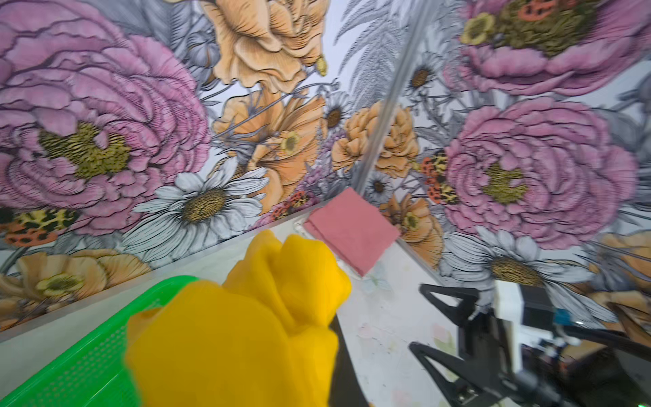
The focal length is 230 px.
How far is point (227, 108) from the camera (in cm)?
44.8
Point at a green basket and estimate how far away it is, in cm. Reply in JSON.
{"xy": [86, 378], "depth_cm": 36.6}
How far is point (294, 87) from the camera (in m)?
0.508
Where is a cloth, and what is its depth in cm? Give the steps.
Pixel: (349, 224)
Opposite edges: (325, 205), (382, 253)
Size in the image = sqrt((382 - 325)^2 + (253 - 205)^2) = 75 px
Actual size: about 22.0 cm
Distance = focal length * actual size / size in the image = 230 * 22.0 / 75 = 67.5 cm
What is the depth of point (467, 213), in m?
0.644
